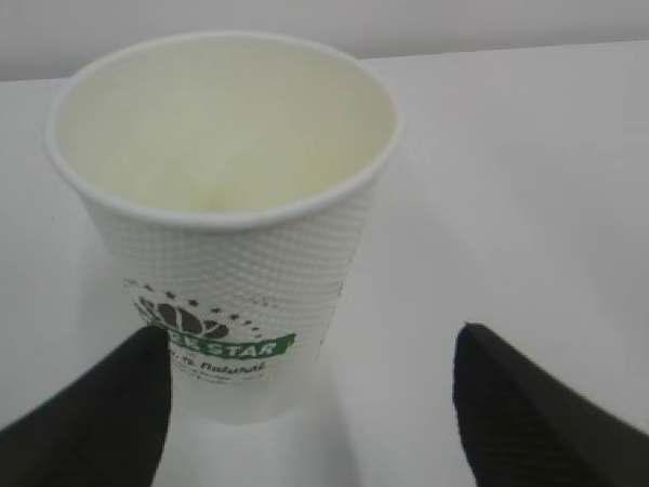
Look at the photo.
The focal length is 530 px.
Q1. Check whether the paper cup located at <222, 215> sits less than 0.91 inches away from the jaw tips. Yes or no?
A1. No

